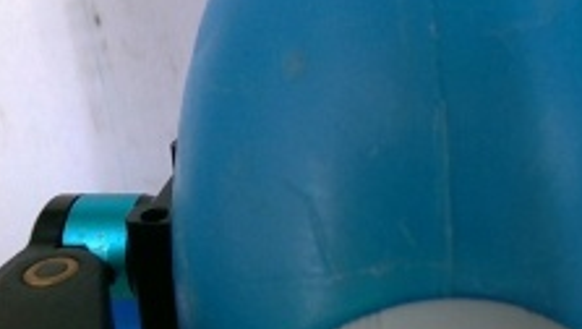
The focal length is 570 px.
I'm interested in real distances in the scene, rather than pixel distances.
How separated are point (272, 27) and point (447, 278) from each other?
0.120 ft

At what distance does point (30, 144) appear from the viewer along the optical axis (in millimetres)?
314

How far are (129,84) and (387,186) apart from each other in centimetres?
25.5

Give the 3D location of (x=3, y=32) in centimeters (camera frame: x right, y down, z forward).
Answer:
(-14.3, -6.6, 29.2)

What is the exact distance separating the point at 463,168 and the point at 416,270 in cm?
1.3

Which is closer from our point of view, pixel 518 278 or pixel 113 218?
pixel 518 278

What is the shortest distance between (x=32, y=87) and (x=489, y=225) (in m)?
0.289

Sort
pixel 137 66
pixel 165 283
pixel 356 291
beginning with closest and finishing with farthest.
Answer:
pixel 356 291 < pixel 165 283 < pixel 137 66

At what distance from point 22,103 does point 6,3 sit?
0.050 m

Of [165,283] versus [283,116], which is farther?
[165,283]

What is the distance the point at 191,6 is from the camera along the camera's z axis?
281 mm

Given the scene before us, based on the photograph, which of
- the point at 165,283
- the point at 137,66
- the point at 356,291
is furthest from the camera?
the point at 137,66

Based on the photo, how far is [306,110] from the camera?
67 mm

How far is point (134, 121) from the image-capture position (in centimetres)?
30.5

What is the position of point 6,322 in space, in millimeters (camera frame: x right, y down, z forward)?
(-32, 18, 67)

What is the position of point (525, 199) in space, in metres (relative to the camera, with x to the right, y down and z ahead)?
(0.027, 0.004, 0.064)

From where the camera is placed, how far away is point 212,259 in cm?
7.0

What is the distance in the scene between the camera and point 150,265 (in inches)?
3.44

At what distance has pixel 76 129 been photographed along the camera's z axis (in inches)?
12.16

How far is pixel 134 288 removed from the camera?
0.291 ft

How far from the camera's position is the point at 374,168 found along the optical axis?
2.55 inches

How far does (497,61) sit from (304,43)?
0.023 metres

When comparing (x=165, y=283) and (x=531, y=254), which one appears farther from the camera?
(x=165, y=283)
